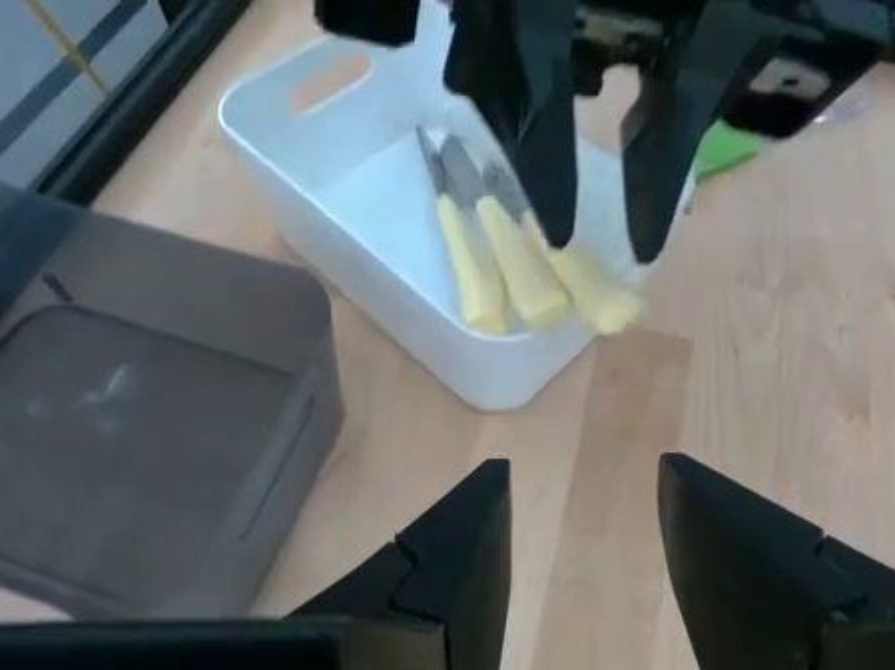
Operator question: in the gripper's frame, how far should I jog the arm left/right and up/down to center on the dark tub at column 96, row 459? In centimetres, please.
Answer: Move 20.0 cm left and 8.2 cm down.
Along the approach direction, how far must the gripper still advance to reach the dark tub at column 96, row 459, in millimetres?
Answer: That'd be 158 mm.
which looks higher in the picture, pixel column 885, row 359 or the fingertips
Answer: In the picture, pixel column 885, row 359 appears higher than the fingertips.
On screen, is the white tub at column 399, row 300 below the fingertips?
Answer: No.
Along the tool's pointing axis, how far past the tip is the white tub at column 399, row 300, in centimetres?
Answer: The white tub at column 399, row 300 is 17.3 cm ahead.
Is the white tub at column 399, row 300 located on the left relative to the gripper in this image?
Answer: Yes
